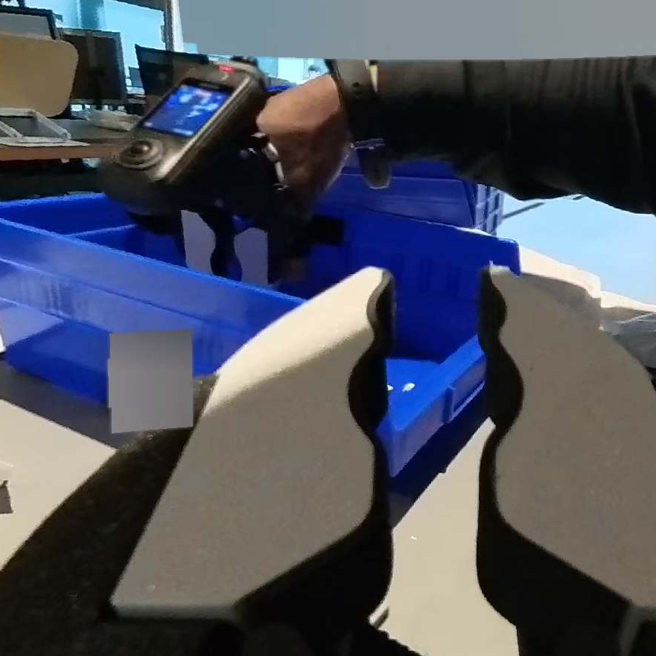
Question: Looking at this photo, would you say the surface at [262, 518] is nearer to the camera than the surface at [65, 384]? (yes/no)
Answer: yes

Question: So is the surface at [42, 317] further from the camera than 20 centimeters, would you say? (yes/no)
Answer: yes

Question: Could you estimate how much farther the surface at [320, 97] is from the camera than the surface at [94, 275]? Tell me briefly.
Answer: By about 8.0 centimeters.

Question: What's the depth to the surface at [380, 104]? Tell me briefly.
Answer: The depth is 40.7 centimeters.

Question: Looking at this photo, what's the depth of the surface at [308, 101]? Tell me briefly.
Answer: 41.6 centimeters from the camera.

